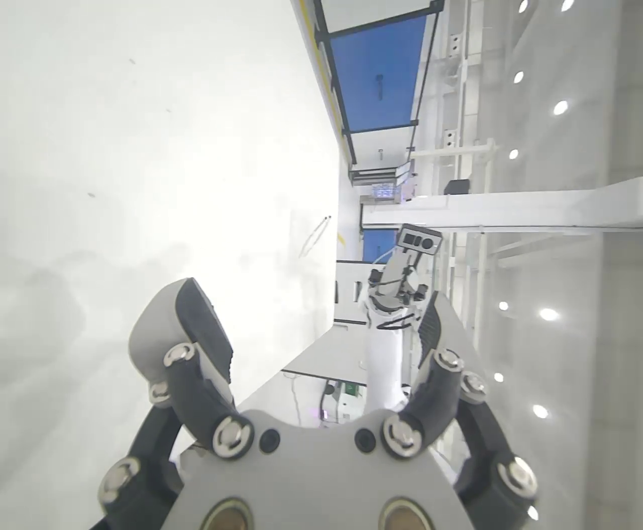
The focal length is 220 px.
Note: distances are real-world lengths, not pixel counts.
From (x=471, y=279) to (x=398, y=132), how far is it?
310.2 centimetres

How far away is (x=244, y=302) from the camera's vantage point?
0.28 m

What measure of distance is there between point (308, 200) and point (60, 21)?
0.41 m

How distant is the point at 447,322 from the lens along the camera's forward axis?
0.10m

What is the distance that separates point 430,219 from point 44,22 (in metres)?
3.61

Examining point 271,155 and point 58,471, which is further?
point 271,155

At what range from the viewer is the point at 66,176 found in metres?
0.11

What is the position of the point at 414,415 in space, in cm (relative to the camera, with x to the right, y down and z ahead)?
(2.9, 4.2, 6.3)

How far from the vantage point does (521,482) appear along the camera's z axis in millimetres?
57

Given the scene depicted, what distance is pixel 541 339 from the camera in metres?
3.05

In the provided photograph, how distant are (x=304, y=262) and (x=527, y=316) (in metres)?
4.28

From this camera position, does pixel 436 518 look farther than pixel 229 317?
No

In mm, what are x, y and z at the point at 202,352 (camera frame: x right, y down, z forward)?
(-40, 31, 81)

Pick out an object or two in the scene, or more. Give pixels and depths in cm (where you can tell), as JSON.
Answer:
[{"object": "zip tie", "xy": [315, 236]}, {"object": "table", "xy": [201, 167], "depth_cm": 19.9}]

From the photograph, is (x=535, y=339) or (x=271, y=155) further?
(x=535, y=339)

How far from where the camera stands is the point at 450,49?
3548 millimetres

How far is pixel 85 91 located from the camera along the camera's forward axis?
115 millimetres

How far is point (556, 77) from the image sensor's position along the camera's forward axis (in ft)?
9.72
